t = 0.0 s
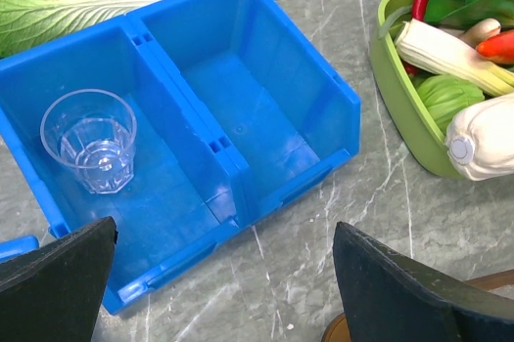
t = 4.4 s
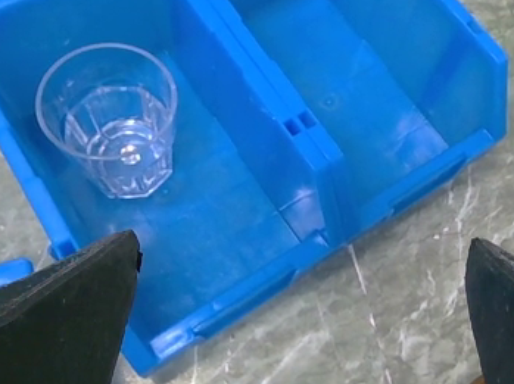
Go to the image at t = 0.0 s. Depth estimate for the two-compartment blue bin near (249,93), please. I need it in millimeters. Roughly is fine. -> Depth: 499 millimeters.
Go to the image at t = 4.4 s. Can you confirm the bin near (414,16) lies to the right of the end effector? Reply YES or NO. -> YES.
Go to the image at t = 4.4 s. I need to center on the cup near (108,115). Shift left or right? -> My answer: left.
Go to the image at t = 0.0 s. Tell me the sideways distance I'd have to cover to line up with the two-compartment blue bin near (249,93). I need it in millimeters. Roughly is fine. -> I'd say 15 millimeters right.
